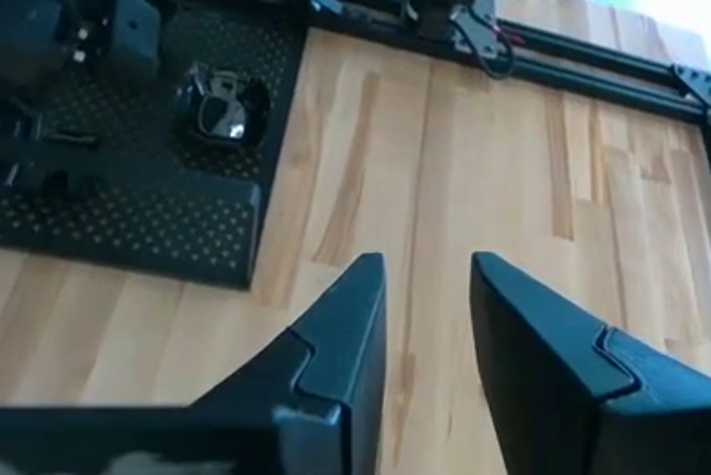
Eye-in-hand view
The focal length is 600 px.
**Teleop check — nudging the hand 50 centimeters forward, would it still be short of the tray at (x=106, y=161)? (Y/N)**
N.

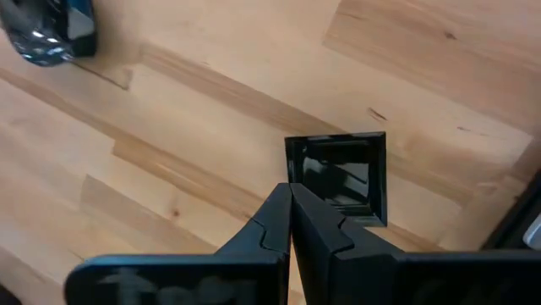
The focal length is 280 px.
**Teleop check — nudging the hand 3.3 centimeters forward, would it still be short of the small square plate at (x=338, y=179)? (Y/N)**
Y.

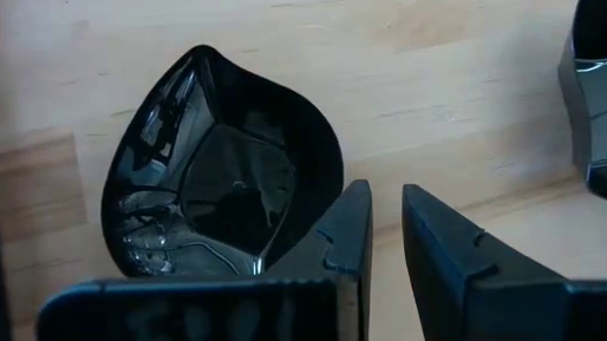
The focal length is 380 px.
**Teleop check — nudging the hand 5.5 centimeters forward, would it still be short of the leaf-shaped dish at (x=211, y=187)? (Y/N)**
N.

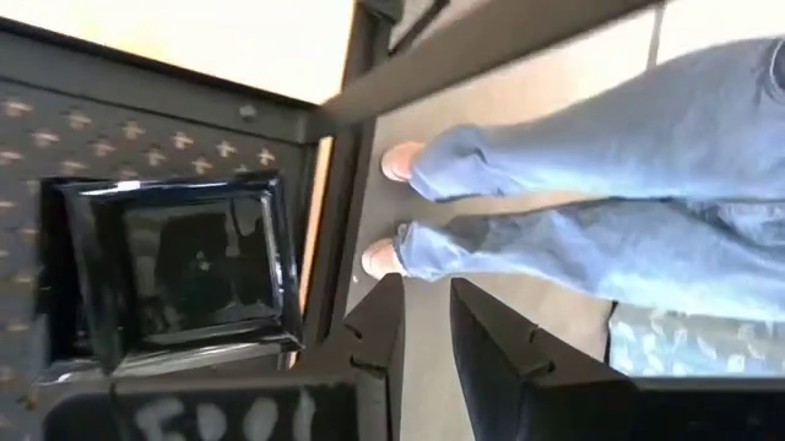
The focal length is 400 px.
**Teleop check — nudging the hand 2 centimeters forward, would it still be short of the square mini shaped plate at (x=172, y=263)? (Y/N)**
Y.

